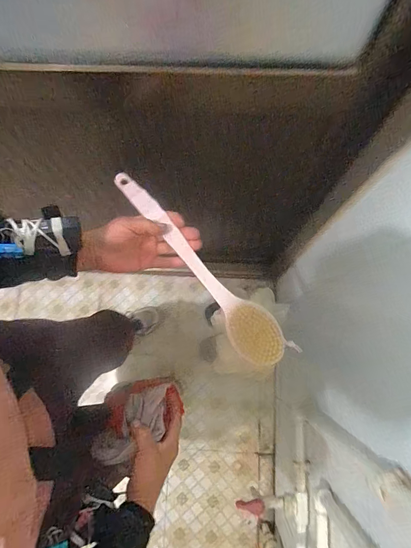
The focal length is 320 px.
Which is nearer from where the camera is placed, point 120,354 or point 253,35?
point 253,35

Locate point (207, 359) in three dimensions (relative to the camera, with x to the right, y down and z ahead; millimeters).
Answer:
(9, 317, 1164)

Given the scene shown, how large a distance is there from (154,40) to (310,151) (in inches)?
9.50

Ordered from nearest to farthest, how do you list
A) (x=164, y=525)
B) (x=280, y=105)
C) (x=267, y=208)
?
(x=280, y=105) < (x=267, y=208) < (x=164, y=525)

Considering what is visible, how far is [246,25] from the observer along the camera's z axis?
0.336 m

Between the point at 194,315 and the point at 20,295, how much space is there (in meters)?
0.709

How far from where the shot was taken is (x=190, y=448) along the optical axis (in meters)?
1.109

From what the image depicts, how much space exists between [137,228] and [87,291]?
968mm

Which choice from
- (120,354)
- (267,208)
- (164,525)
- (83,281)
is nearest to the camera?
(267,208)

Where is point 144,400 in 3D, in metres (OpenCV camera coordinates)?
(-0.089, 0.186, 0.464)

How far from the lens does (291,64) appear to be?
34.4 centimetres

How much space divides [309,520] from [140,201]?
77.2 centimetres

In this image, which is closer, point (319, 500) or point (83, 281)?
point (319, 500)

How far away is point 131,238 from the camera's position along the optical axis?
40.9 cm

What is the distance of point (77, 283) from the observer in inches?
50.33

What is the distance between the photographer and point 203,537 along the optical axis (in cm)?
107.3

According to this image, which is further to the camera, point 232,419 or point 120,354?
point 232,419

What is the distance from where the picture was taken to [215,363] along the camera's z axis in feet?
3.790

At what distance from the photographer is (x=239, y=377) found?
112.9 centimetres

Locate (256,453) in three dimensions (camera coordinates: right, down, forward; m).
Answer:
(0.180, 0.630, 1.109)

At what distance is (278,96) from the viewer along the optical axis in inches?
15.15

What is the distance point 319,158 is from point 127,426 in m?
0.468

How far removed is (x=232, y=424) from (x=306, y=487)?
0.443m
